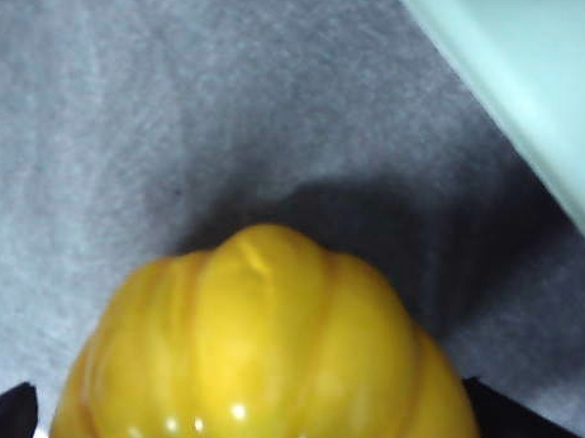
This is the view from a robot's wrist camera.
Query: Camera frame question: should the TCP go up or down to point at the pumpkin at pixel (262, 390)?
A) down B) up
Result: B) up
